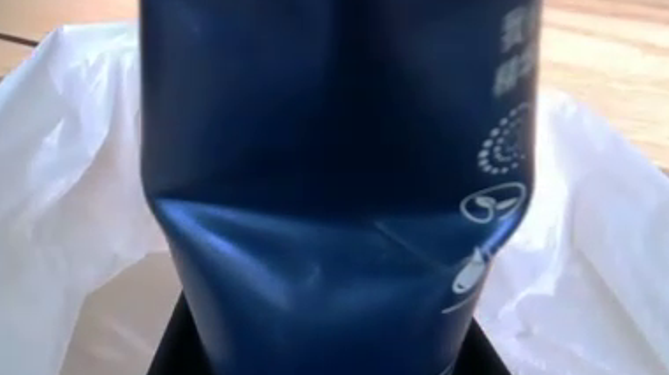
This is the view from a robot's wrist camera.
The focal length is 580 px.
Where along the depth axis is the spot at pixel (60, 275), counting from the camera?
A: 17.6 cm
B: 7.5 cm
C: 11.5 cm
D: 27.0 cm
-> A: 17.6 cm
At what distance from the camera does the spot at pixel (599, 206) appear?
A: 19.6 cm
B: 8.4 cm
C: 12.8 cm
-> A: 19.6 cm
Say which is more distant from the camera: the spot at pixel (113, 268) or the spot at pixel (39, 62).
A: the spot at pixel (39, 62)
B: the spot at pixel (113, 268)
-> B: the spot at pixel (113, 268)
